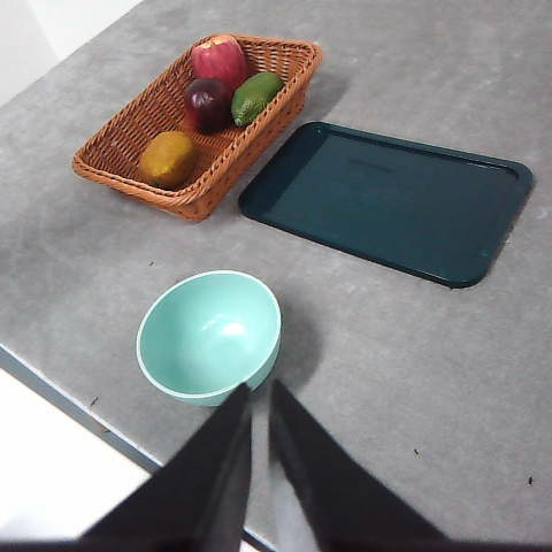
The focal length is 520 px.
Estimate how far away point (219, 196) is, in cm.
57.4
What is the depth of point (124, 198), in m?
0.63
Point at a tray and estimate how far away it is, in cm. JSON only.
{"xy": [106, 160], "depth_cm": 62.2}
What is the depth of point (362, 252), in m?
0.49
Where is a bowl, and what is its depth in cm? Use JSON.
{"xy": [208, 334], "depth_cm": 45.5}
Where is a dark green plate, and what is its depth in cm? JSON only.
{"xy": [428, 212], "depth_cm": 50.6}
